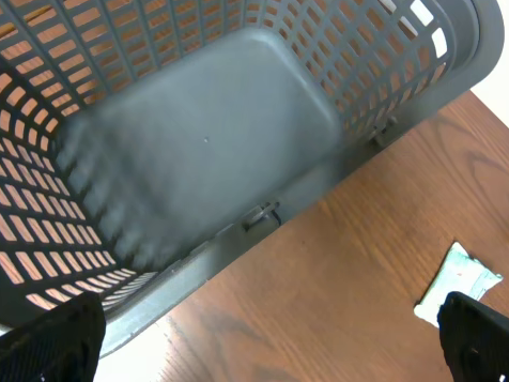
Is the separation between the grey basket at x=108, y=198 and the tool tip below 600mm?
A) No
B) Yes
B)
